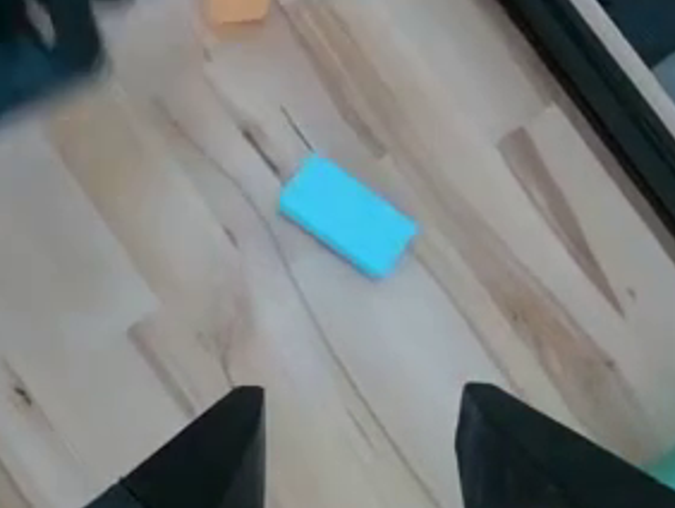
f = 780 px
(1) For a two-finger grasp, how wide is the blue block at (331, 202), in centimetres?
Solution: The blue block at (331, 202) is roughly 3.4 cm across.
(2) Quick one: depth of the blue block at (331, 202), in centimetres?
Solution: The estimated depth of the blue block at (331, 202) from the camera is 36.1 cm.
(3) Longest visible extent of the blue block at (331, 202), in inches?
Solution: Based on the photo, the length of the blue block at (331, 202) is estimated at 2.4 in.
